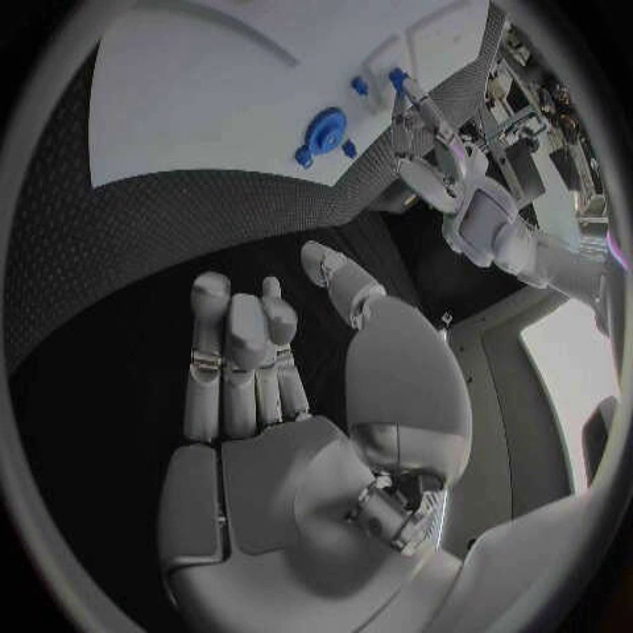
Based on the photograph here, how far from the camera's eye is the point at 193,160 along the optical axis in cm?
11.8

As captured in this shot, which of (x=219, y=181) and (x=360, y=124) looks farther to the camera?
(x=360, y=124)

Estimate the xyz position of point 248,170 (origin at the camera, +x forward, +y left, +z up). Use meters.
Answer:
(0.180, 0.076, 0.141)

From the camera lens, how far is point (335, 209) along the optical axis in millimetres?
512

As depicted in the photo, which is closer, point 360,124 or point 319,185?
point 360,124

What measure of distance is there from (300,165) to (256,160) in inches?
3.31

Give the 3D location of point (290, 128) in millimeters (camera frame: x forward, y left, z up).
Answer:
(160, 24, 172)

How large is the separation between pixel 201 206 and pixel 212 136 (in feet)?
0.27

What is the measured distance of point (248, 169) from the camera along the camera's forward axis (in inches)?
7.01

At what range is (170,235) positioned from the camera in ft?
0.57

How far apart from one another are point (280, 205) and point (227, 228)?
10.6cm

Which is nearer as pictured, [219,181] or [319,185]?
[219,181]

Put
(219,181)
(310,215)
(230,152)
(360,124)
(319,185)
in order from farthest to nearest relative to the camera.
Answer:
1. (310,215)
2. (319,185)
3. (360,124)
4. (219,181)
5. (230,152)

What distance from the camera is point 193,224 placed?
191 mm

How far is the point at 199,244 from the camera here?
0.766ft

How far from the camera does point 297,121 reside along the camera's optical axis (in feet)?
0.51

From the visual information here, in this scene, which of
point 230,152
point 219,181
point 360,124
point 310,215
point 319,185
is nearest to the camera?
point 230,152

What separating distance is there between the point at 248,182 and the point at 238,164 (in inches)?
1.61

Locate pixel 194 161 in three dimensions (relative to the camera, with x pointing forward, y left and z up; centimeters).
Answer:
(12.0, 10.9, 11.6)

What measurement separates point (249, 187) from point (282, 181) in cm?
6.0

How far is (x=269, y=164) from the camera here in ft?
0.63

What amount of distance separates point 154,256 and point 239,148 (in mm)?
154

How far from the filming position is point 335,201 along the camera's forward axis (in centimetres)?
45.1
